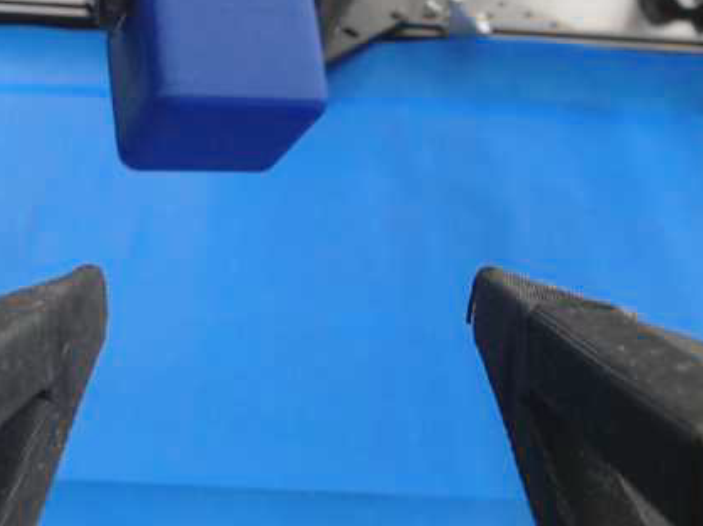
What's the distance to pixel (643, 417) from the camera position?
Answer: Approximately 0.102 m.
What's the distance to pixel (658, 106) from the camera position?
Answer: Approximately 0.669 m.
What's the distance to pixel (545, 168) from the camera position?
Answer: Approximately 0.617 m.
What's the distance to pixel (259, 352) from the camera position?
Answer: Approximately 0.499 m.
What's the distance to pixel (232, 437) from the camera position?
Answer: Approximately 0.465 m.
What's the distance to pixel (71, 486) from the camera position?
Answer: Approximately 0.439 m.
